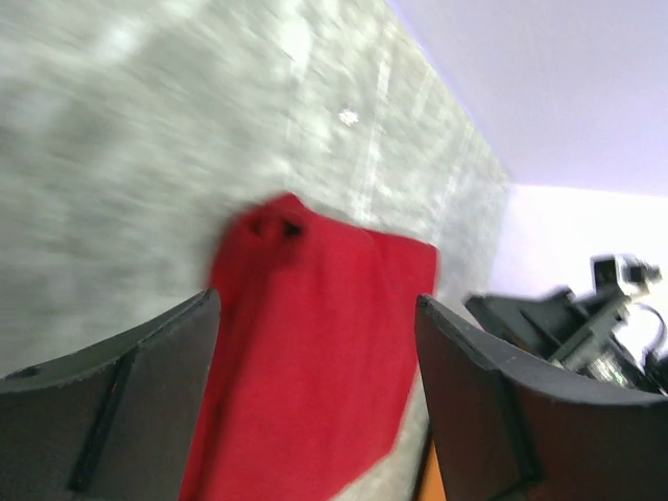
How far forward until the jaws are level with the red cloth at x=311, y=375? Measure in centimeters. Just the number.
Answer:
2.3
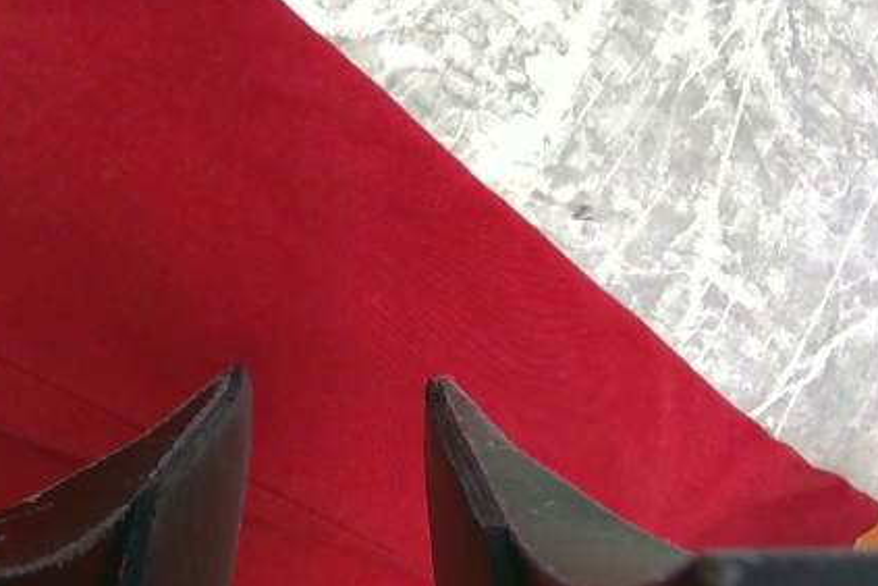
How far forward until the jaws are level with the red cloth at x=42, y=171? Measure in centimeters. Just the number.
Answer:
5.4
